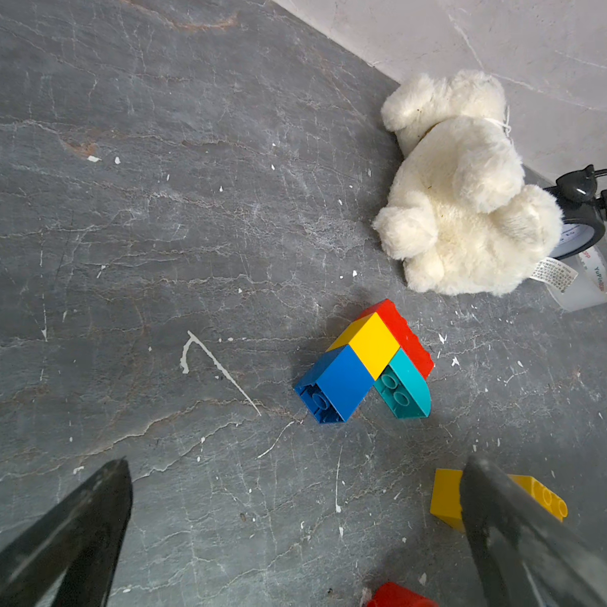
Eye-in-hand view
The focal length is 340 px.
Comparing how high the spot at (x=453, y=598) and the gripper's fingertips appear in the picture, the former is lower.
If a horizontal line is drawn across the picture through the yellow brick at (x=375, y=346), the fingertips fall below it.
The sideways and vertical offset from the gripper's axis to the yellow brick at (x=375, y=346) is 5.9 cm right and 6.0 cm down.
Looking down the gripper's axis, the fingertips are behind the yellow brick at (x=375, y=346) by 14.3 cm.
